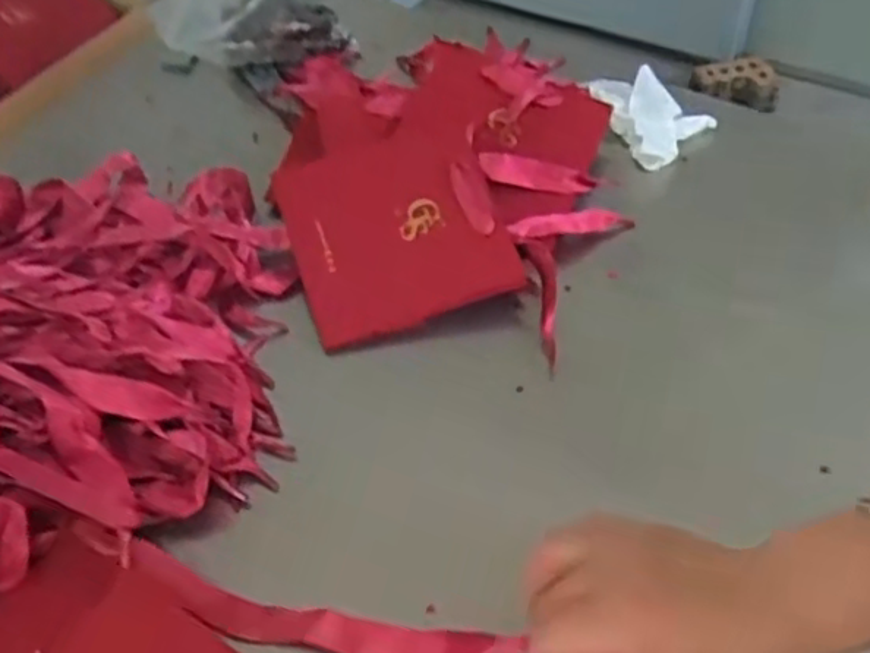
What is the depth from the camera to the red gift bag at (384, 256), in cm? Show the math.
Opposite edges: (306, 300), (509, 236)
Real span across the line of sight ≈ 14.7 cm
Span in pixels = sqrt((509 - 306)^2 + (300 - 236)^2) = 213 px
Focal length ≈ 880 px
Distance from the camera = focal length * real span / span in pixels = 880 * 14.7 / 213 = 60.7 cm
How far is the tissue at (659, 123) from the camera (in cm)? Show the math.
Opposite edges: (599, 79), (668, 165)
Real span across the line of sight ≈ 8.7 cm
Span in pixels = sqrt((668 - 599)^2 + (165 - 79)^2) = 110 px
Distance from the camera = focal length * real span / span in pixels = 880 * 8.7 / 110 = 69.6 cm
